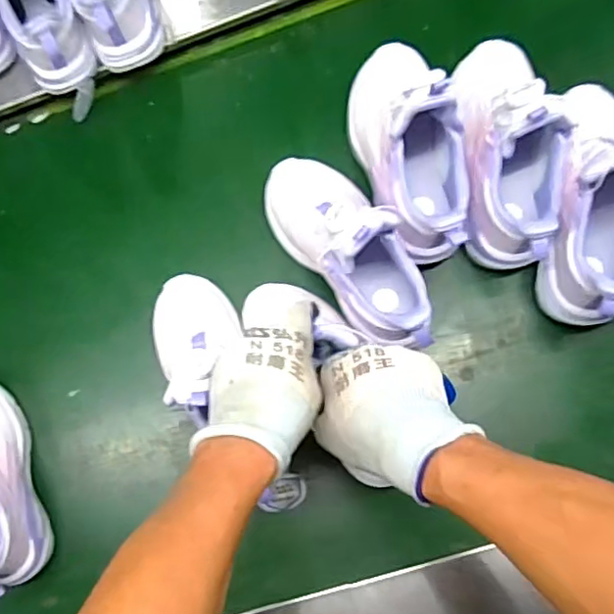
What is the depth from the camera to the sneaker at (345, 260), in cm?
53.0
